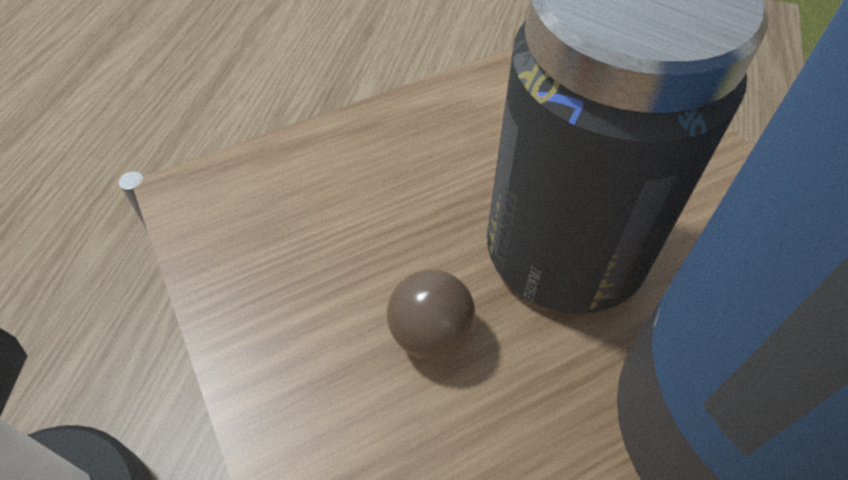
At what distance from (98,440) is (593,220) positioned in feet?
1.10

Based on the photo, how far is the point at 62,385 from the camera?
1.416 ft

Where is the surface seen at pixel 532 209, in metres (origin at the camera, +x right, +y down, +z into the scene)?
(0.032, -0.009, 0.187)

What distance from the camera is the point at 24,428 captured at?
414 millimetres

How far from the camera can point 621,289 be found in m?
0.21

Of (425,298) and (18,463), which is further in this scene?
(18,463)

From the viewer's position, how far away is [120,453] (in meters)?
0.37

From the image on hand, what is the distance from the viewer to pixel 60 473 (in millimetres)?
321

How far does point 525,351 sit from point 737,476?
8.1 cm

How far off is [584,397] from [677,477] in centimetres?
4.2

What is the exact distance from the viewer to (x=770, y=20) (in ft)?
2.20

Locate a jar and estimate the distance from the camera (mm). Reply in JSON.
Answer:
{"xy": [610, 138], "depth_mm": 152}

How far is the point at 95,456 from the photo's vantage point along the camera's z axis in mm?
369

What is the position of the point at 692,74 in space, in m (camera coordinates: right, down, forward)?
(0.059, -0.036, 0.137)

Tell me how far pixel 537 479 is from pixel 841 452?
93 mm

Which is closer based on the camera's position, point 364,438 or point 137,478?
point 364,438

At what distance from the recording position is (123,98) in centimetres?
59.8

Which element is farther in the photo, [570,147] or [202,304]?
[202,304]
